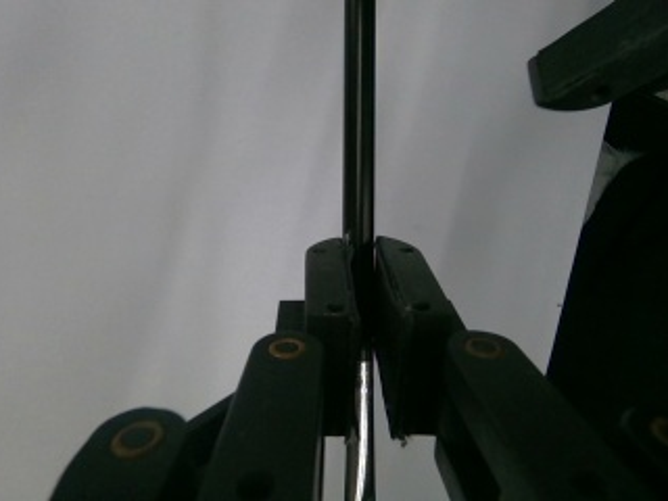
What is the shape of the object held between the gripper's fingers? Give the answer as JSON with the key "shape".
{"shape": "long, thin and straight"}
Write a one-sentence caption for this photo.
A dark robot gripper holds a thin, shiny rod in front of a pale, softly shaded background.
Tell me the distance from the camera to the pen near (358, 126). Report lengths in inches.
around 3.5 inches
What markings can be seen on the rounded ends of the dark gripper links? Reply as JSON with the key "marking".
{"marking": "brownish rings"}
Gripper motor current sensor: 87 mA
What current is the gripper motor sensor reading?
87 mA
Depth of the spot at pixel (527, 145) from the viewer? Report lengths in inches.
around 8.2 inches
